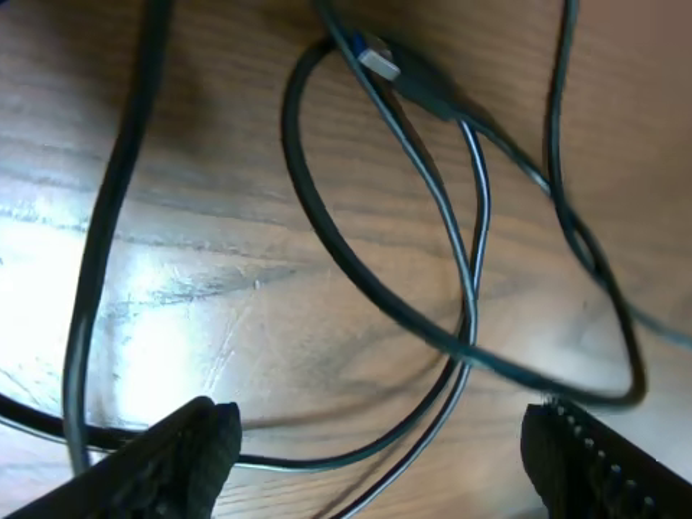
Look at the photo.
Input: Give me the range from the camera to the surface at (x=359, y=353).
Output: It's roughly 192 millimetres from the lens.
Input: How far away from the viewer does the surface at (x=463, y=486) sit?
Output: Depth: 256 millimetres.
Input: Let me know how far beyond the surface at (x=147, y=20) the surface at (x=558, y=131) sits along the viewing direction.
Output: My estimate is 61 millimetres.
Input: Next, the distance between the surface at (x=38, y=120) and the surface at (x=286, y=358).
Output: I'd say 107 millimetres.
